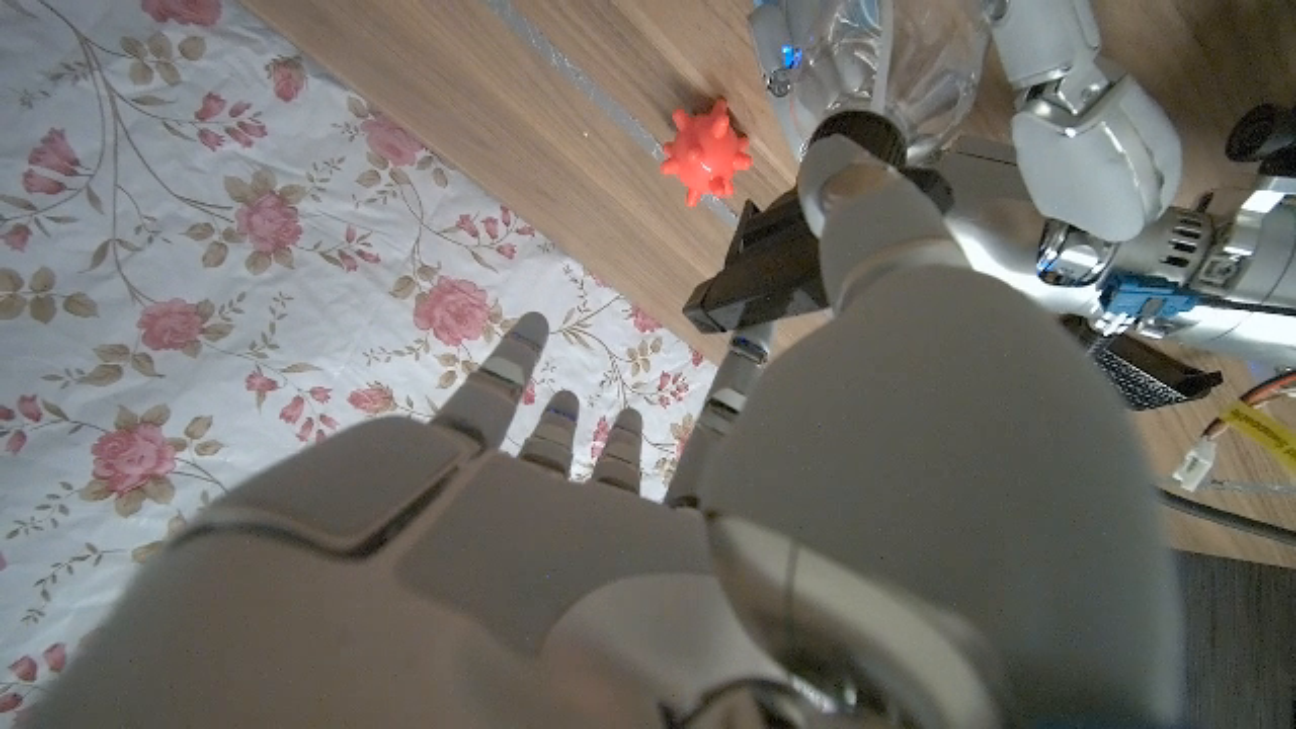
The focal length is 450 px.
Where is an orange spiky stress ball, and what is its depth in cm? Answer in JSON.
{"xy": [709, 154], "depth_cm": 31.6}
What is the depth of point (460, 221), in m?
0.565
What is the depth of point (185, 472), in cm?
43.7
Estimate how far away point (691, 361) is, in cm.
71.9
